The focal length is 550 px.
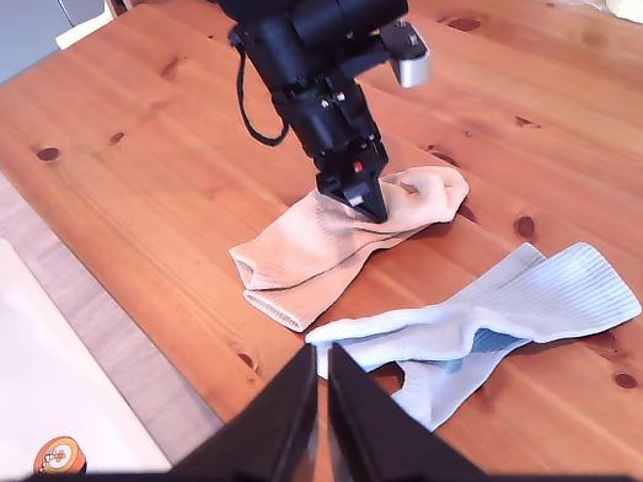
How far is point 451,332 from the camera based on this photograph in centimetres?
39.3

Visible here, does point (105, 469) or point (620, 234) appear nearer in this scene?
point (105, 469)

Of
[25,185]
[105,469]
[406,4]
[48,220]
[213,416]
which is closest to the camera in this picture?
[406,4]

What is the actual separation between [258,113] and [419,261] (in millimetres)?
280

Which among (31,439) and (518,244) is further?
(518,244)

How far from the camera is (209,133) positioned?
2.089 ft

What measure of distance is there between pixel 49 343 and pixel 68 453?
0.350ft

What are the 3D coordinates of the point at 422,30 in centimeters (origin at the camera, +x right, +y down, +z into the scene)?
(12.4, -26.1, 69.3)

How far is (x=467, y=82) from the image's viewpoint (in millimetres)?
618

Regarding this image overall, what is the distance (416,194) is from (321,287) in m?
0.124

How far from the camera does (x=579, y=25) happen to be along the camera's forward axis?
0.648 metres

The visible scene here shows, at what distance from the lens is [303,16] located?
360mm

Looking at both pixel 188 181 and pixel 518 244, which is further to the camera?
pixel 188 181

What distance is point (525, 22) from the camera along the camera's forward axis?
0.668 m

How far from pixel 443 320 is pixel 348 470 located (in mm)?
318

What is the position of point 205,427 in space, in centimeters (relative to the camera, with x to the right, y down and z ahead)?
(-8.8, 14.2, 42.2)

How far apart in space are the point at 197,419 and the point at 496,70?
478 mm

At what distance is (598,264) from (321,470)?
0.833ft

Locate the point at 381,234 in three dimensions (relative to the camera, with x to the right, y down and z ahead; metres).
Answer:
(0.053, -0.006, 0.492)

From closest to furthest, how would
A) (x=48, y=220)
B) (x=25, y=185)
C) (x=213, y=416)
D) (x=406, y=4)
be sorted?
1. (x=406, y=4)
2. (x=213, y=416)
3. (x=48, y=220)
4. (x=25, y=185)

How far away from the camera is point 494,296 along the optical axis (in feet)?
1.454

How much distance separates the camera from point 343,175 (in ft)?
1.405

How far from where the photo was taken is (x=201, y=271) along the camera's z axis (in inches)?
20.27
